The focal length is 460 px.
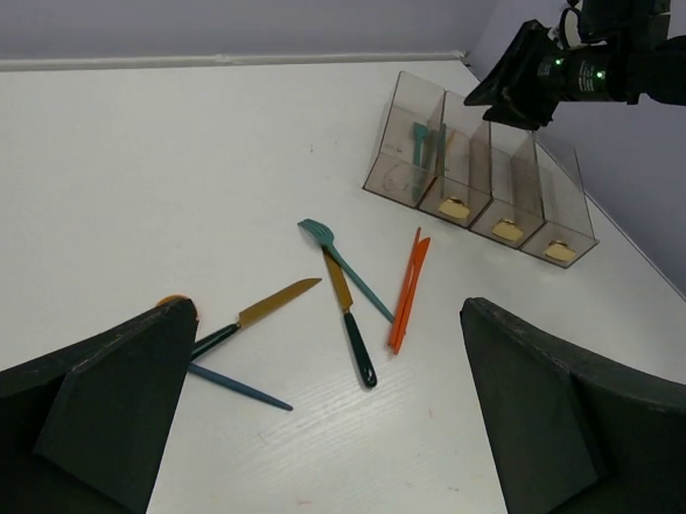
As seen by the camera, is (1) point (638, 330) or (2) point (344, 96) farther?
(2) point (344, 96)

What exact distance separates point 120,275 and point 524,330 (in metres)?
0.41

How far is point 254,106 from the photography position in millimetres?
640

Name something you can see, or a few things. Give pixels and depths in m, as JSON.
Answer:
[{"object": "table", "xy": [145, 159], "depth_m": 0.523}, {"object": "loose utensils", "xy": [406, 291], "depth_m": 0.524}]

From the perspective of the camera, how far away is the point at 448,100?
28.69 inches

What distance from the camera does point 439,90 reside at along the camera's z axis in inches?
28.12

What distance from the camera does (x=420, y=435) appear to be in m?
0.43

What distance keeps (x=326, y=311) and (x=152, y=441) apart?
36.0 centimetres

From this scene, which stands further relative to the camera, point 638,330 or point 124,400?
point 638,330

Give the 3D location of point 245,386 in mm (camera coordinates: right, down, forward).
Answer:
(-86, 114, 403)

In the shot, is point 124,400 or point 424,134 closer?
point 124,400

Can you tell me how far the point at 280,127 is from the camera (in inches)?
24.80

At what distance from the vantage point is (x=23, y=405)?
0.246 ft

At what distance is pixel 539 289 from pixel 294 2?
1.819 feet

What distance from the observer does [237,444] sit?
14.85 inches

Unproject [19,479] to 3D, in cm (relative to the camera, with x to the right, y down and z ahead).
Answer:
(-5.3, 3.7, 7.4)

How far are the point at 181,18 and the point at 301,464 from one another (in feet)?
1.96

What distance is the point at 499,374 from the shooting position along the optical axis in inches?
4.52
